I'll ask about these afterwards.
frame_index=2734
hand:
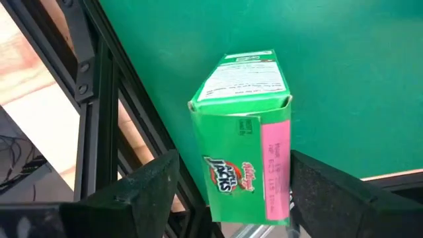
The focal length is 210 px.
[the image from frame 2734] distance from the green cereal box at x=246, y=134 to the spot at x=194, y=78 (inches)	5.1
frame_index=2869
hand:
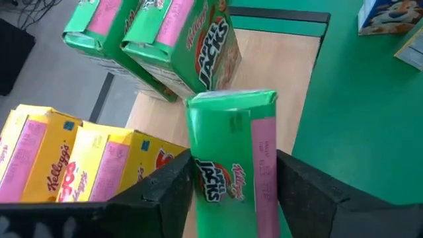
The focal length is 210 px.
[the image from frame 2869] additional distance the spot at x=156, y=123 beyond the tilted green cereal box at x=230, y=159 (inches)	6.6
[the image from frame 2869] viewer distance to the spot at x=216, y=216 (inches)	3.7
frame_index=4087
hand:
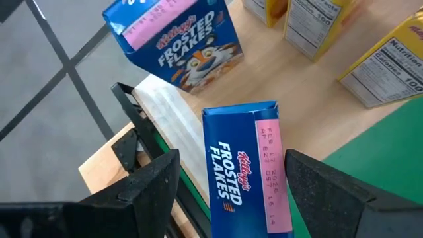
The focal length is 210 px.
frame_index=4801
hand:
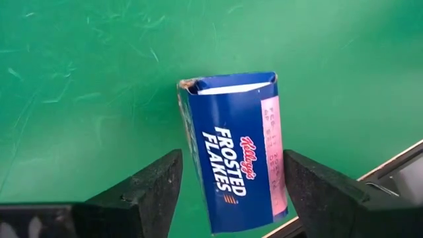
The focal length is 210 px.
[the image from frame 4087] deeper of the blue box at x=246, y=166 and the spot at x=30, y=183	spot at x=30, y=183
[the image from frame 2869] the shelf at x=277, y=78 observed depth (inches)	8.9
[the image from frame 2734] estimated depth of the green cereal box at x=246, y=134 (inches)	3.4
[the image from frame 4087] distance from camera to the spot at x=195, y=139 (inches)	9.5
